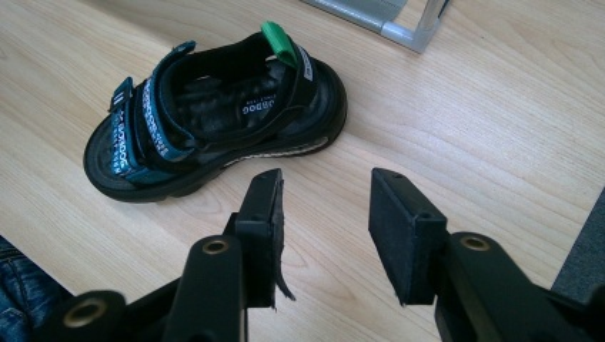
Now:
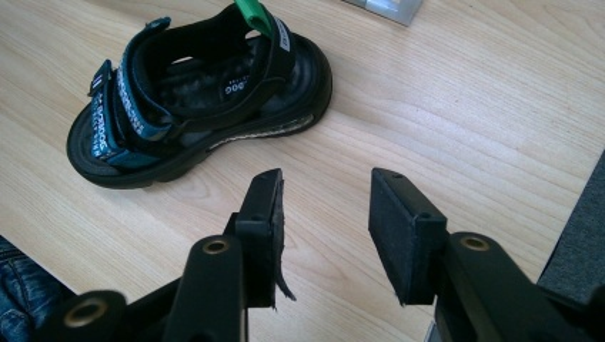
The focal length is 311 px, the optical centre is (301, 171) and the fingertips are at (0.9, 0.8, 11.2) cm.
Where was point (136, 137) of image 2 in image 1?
[156, 156]
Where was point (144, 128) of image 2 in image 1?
[168, 151]
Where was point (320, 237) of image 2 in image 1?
[330, 257]
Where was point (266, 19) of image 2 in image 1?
[293, 53]
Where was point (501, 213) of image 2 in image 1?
[506, 239]
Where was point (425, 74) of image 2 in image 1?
[437, 101]
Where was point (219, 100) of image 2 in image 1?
[236, 120]
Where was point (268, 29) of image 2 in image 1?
[295, 61]
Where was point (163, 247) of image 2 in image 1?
[174, 261]
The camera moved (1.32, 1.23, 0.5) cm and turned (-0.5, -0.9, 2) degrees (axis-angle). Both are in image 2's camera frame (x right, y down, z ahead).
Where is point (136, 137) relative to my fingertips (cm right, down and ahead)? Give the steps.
In image 1: (156, 156)
Lens distortion: small
Corrected for the turn = (156, 156) rotated by (0.5, 0.9, -2) degrees = (161, 158)
Shift in x = 161 - 136 = 25 px
Pixels from centre = 161 - 301 = -140 px
Depth = (focal length * move right - pixels from centre * move ahead) / shift = (311 * 1.32 - (-140) * 0.5) / 25 = (410.52 - (-70)) / 25 = 480.52 / 25 = 19.2 cm
Right of the camera = (x - centre x) * depth / focal length = (136 - 301) * 19.2 / 311 = -10.2 cm
Down from the camera = (y - centre y) * depth / focal length = (137 - 171) * 19.2 / 311 = -2.1 cm
From the fingertips = (right, down, depth) - fingertips = (-10.2, -2.1, 19.2) - (0.9, 0.8, 11.2) = (-11.1, -2.9, 8.0) cm
Is that point where the fingertips would close? no
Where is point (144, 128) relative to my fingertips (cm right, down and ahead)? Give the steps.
In image 1: (168, 151)
Lens distortion: small
Corrected for the turn = (168, 151) rotated by (0.5, 0.9, -2) degrees = (173, 153)
Shift in x = 173 - 144 = 29 px
Pixels from centre = 173 - 301 = -128 px
Depth = (focal length * move right - pixels from centre * move ahead) / shift = (311 * 1.32 - (-128) * 0.5) / 29 = (410.52 - (-64)) / 29 = 474.52 / 29 = 16.4 cm
Right of the camera = (x - centre x) * depth / focal length = (144 - 301) * 16.4 / 311 = -8.3 cm
Down from the camera = (y - centre y) * depth / focal length = (128 - 171) * 16.4 / 311 = -2.3 cm
From the fingertips = (right, down, depth) - fingertips = (-8.3, -2.3, 16.4) - (0.9, 0.8, 11.2) = (-9.2, -3.1, 5.2) cm
Is that point where the fingertips would close? no
